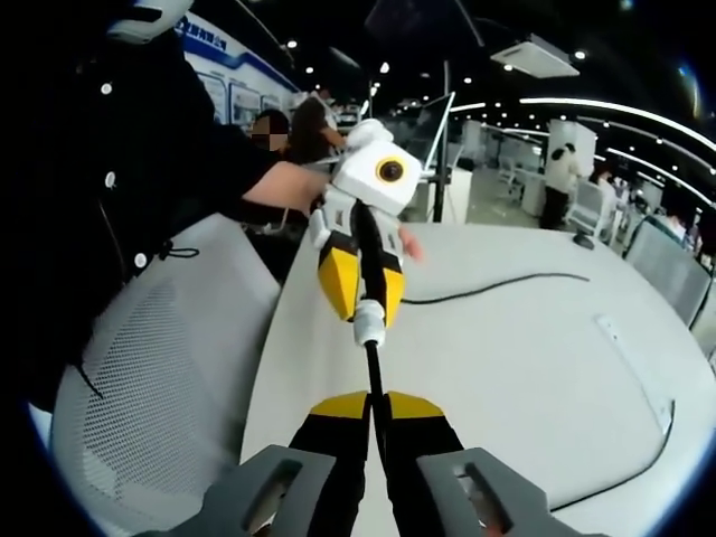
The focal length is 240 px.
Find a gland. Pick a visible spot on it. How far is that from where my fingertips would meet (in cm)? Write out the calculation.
Where the fingertips would meet: at (374, 387), depth ≈ 12.5 cm
Gland: at (368, 327), depth ≈ 14.1 cm
Ahead = object depth - fingertip depth = 14.1 - 12.5 = 1.6 cm
Right of the fingertips ≈ -0.3 cm
Down from the fingertips ≈ -3.2 cm
Total distance = sqrt(ahead^2 + right^2 + down^2) = sqrt(1.6^2 + (-0.3)^2 + (-3.2)^2) = 3.6 cm
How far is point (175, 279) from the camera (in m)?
0.220
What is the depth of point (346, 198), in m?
0.213
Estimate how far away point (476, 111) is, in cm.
384.6
